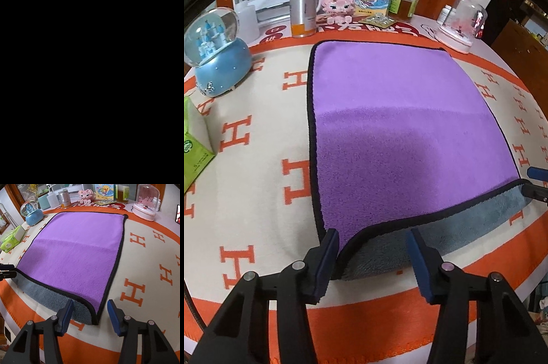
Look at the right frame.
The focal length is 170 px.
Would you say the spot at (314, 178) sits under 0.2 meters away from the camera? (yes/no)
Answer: Yes
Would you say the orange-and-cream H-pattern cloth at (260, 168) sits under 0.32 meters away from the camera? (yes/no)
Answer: Yes
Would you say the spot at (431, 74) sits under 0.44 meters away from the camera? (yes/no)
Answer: Yes
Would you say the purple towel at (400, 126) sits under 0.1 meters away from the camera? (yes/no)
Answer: No
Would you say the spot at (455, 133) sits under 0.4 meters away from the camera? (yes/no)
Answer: Yes
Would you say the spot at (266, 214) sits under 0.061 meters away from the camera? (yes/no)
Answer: No
